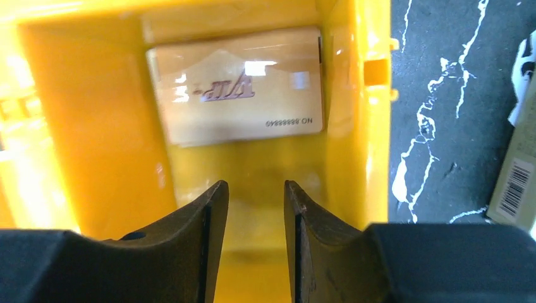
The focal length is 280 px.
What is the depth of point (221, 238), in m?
0.129
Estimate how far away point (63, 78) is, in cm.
9.7
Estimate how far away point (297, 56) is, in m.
0.138
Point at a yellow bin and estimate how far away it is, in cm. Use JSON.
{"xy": [127, 177], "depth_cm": 12.9}
